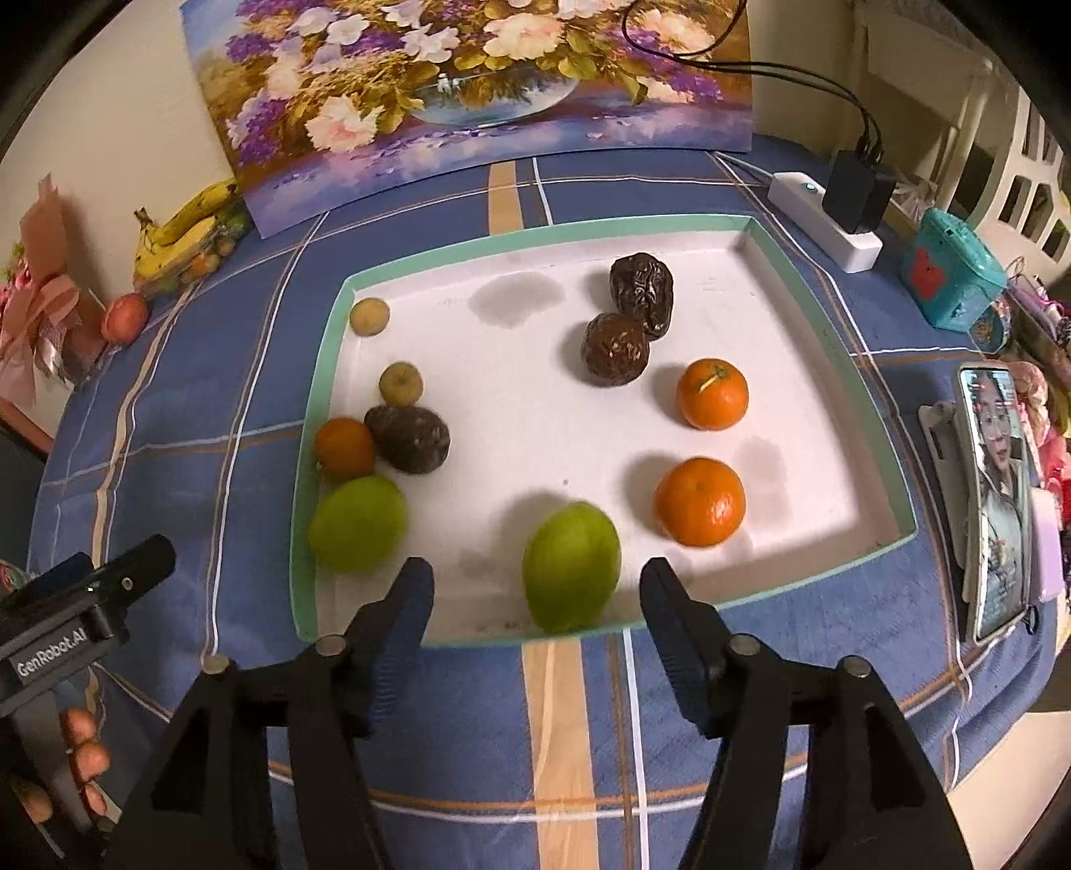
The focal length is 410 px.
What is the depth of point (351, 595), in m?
0.180
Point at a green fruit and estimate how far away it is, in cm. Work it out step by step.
Location: (571, 566)
Opposite edges: (571, 501), (571, 634)
Span in the image = 634 - 501 = 133 px
Actual span ≈ 5.0 cm
Depth = focal length × actual span / span in the image = 410 × 5.0 / 133 = 15.4 cm
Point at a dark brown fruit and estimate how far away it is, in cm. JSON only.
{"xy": [409, 439], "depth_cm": 17.9}
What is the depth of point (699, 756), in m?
0.130
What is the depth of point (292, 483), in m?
0.213
